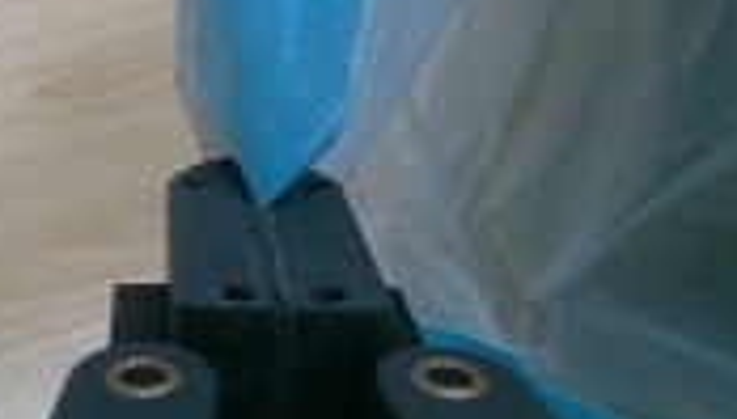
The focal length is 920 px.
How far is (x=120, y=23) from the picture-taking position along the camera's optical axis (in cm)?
31.5

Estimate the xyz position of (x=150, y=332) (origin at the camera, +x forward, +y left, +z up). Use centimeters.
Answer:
(9.5, 2.3, -1.3)

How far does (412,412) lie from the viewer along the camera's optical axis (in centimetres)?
7.6

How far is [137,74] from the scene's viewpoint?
0.988 feet

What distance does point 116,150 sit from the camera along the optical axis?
0.910 feet

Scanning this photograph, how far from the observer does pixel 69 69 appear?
293 mm

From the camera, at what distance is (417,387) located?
0.079 m

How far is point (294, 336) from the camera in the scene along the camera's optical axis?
8.8 cm

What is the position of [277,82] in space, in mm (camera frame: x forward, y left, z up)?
(114, 12, 16)

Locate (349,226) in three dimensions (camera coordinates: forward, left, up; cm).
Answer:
(10.6, 0.3, -0.2)

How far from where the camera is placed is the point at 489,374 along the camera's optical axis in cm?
8.2

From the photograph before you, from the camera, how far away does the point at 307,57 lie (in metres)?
0.115
